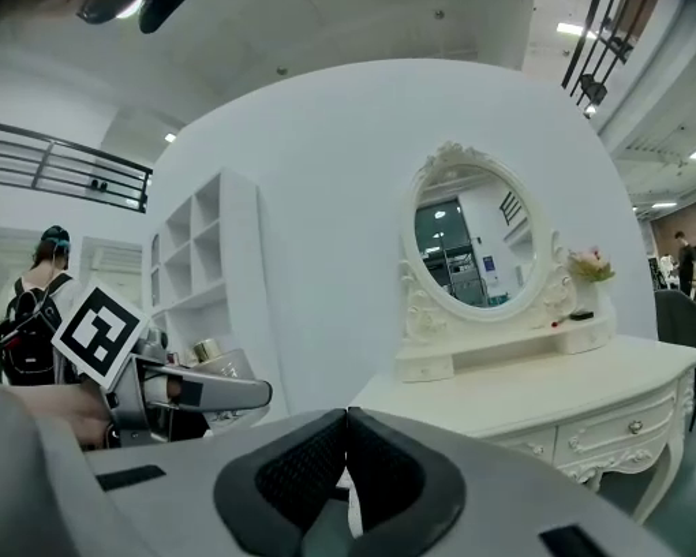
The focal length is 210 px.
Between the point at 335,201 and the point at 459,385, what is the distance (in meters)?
0.888

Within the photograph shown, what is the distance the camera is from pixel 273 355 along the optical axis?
0.950m

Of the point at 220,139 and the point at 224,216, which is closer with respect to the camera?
the point at 224,216

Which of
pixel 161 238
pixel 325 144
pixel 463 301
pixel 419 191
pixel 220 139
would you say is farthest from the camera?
pixel 220 139

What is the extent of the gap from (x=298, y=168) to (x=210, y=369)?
44.76 inches

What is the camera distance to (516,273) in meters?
0.632

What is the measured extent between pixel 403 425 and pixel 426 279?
68.5 centimetres

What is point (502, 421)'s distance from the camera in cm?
27.4

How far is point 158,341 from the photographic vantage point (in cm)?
15.1

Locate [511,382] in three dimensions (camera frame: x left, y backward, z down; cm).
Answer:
(-42.6, -40.8, 25.7)

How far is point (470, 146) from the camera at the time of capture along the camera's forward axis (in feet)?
2.223

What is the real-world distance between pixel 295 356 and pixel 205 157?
1773mm

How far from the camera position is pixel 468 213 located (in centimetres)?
72.5

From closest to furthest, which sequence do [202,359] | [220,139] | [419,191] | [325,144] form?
1. [202,359]
2. [419,191]
3. [325,144]
4. [220,139]

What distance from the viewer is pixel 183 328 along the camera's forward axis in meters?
1.105

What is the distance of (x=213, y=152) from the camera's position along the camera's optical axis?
1.406m

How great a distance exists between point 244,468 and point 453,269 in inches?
31.38

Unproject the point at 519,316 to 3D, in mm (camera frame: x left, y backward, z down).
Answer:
(-589, -581, 112)

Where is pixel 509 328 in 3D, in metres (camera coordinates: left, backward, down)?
(-0.558, -0.589, 0.156)

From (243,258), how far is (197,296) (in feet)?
1.120

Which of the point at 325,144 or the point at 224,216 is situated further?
the point at 325,144

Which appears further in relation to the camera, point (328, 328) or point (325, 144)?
point (325, 144)

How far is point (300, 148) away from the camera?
1.069 m
